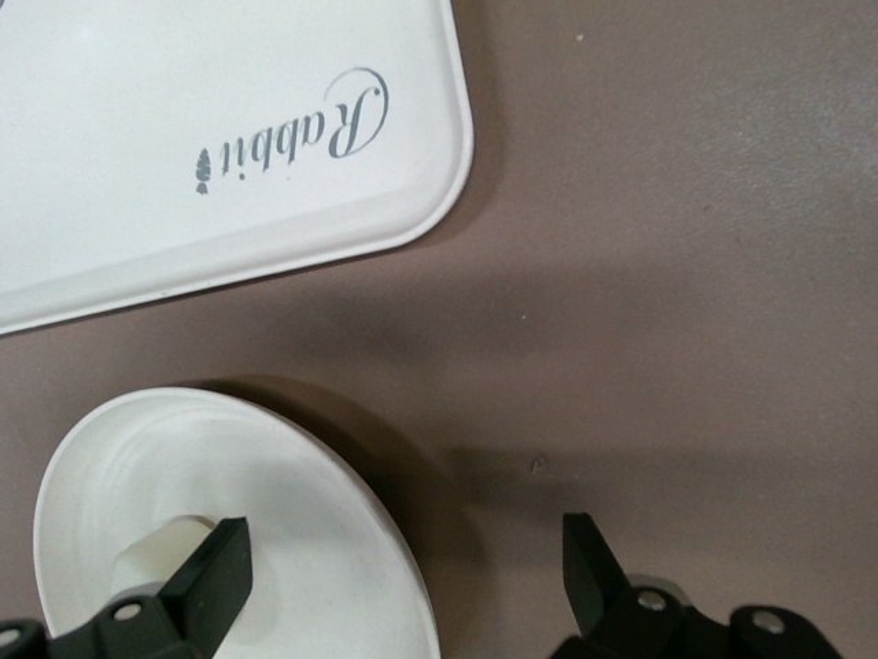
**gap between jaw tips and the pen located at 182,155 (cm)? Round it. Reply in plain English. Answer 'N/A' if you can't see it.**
N/A

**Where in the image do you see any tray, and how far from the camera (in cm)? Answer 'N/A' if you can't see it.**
165,124, 21cm

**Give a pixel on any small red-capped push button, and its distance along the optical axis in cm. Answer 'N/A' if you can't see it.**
N/A

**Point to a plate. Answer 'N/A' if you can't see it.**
275,508

